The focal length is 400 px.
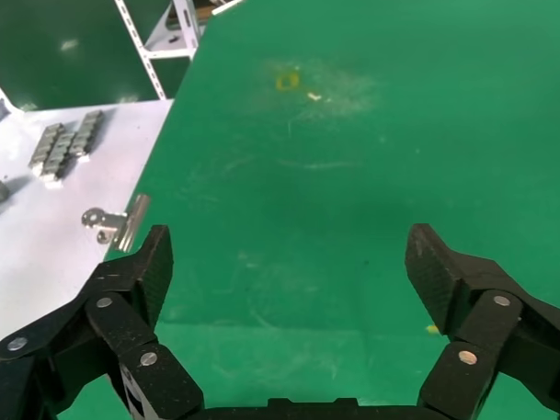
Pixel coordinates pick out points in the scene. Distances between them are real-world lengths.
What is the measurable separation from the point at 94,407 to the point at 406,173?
355 mm

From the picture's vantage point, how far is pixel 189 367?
0.32m

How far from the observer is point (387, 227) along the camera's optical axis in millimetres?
379

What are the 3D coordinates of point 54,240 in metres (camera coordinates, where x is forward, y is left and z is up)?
(0.590, 0.344, -0.046)

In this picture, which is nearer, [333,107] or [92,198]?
[333,107]

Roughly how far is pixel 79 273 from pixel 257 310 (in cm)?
33.3

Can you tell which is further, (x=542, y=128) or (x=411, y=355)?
(x=542, y=128)

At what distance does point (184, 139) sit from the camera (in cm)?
50.3

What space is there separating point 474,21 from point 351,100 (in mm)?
253

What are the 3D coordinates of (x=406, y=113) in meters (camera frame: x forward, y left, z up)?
(0.481, -0.149, 0.114)

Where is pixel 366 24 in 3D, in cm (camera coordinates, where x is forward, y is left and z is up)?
(63.3, -13.4, 29.1)

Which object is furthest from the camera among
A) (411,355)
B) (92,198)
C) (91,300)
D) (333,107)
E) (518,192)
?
(92,198)

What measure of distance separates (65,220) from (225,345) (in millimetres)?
427

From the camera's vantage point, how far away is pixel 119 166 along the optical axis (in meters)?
0.68

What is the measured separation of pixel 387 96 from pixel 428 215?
0.19 m

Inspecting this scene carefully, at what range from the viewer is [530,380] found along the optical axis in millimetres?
108

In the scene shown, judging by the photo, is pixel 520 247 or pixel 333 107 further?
pixel 333 107

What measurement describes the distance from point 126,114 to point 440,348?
2.300 feet

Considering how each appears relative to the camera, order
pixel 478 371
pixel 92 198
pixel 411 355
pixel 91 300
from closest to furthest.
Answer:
pixel 478 371 → pixel 91 300 → pixel 411 355 → pixel 92 198

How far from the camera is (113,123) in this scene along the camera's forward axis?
2.514 ft

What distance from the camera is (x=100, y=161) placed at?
0.70 meters

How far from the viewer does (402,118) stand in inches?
18.79

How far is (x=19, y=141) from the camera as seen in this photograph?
0.78 m
